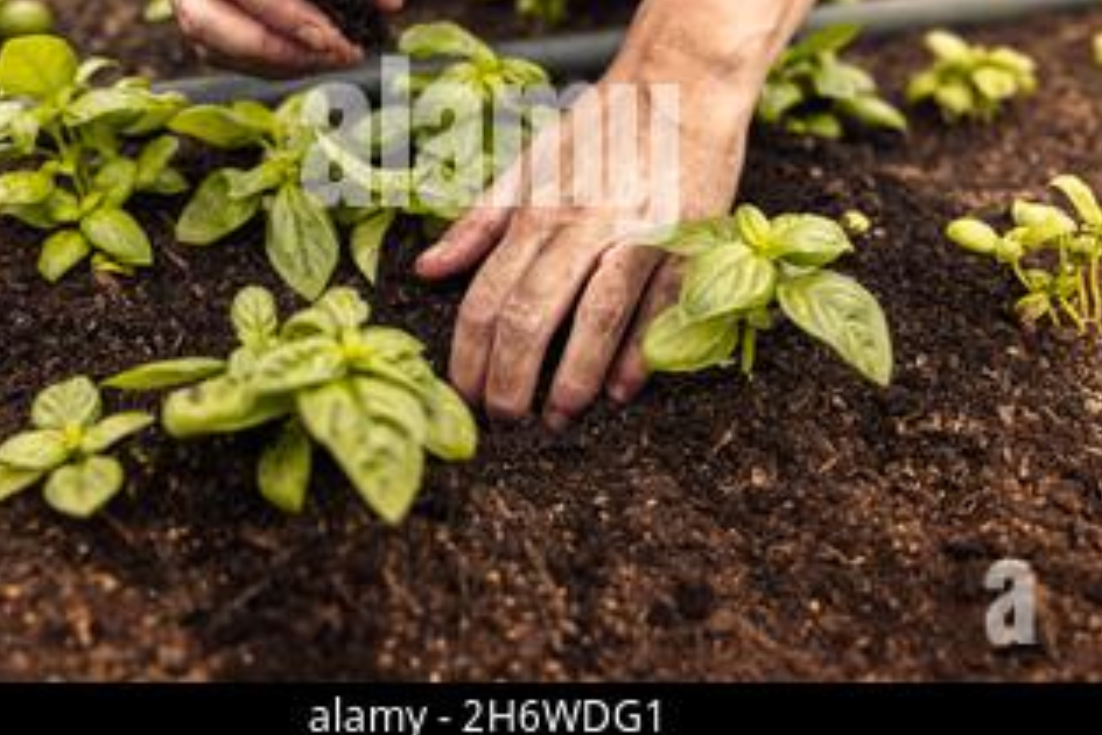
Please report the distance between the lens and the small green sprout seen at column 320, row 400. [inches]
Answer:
Around 35.5 in
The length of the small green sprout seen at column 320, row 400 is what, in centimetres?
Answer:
Around 14.4 cm
